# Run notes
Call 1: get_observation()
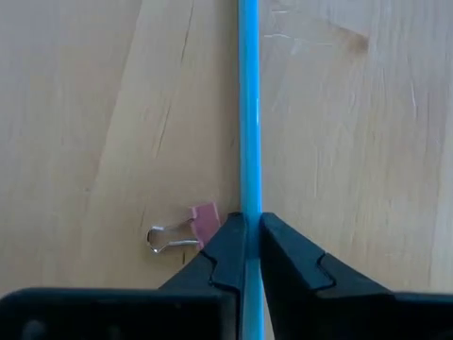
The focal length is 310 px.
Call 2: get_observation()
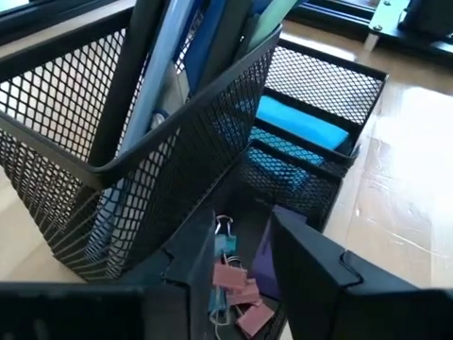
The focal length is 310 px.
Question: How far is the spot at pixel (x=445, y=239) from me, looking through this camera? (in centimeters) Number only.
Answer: 19.3

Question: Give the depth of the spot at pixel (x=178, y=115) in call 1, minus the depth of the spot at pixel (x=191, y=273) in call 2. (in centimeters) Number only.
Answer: 3.8

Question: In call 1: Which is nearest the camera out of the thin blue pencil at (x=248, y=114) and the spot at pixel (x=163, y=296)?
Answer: spot at pixel (x=163, y=296)

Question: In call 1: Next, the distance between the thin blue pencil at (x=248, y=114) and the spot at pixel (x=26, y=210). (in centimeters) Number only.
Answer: 7.6

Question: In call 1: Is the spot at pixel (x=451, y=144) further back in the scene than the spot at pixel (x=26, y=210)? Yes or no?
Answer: yes

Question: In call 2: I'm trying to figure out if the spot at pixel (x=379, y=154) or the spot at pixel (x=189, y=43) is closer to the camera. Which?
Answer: spot at pixel (x=189, y=43)

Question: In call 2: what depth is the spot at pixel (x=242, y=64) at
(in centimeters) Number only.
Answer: 11.1

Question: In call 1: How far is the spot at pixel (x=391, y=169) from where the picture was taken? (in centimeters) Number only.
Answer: 12.6

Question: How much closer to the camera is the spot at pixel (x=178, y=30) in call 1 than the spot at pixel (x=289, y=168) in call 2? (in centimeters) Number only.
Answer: 7.2

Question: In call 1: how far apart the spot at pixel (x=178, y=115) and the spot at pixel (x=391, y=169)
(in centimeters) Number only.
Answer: 8.8

